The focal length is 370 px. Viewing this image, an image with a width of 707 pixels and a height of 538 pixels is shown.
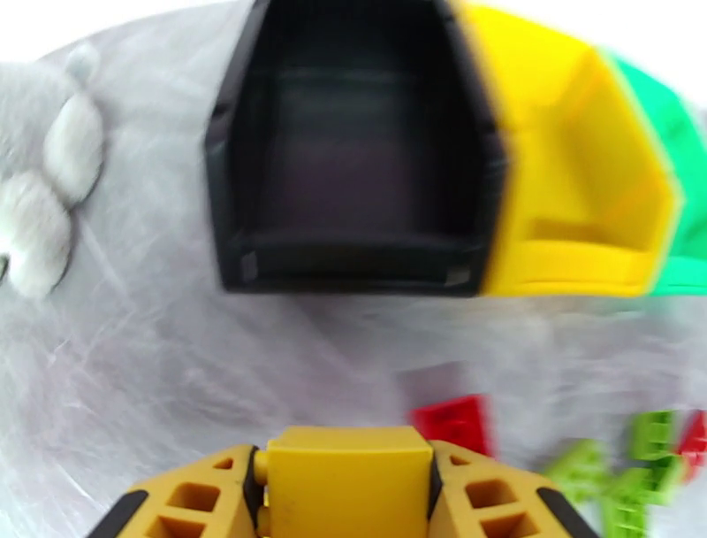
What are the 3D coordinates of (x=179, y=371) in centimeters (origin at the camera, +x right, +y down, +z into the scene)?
(-8.2, 4.7, 17.1)

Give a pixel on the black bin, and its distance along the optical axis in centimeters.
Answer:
(354, 265), 15.4 centimeters

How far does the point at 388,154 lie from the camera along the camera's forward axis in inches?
8.44

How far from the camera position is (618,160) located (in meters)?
0.178

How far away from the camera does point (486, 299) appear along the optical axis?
192 millimetres

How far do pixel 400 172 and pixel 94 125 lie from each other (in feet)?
0.671

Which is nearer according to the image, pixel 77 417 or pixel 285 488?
pixel 285 488

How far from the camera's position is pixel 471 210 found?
6.05 inches

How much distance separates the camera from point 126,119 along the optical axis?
0.221m

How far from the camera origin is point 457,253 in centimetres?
15.2

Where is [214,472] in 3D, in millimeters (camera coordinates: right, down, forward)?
(-29, 45, 72)

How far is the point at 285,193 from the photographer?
20.2cm

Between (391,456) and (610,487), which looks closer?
(391,456)

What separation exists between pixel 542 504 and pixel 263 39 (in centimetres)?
21.6

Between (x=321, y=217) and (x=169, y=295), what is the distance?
92mm

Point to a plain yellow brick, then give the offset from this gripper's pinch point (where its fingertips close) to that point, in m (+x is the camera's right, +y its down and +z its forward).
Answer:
(345, 460), offset (-0.002, -0.010, -0.019)

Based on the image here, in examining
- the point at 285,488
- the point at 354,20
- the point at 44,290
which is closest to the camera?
the point at 285,488

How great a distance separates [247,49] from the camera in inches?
5.51

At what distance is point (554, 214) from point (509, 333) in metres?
0.088
